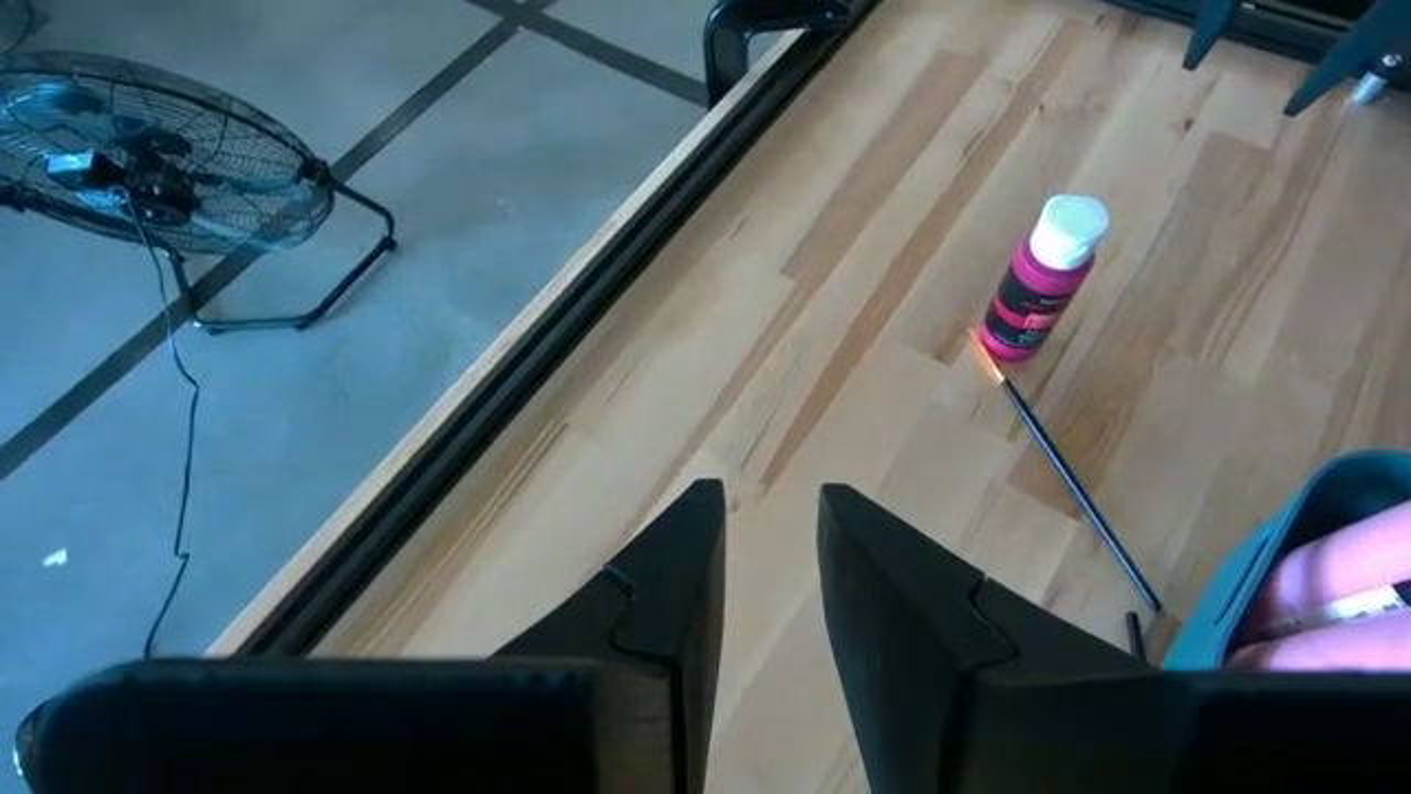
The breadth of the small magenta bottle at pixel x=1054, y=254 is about 3.2 cm.
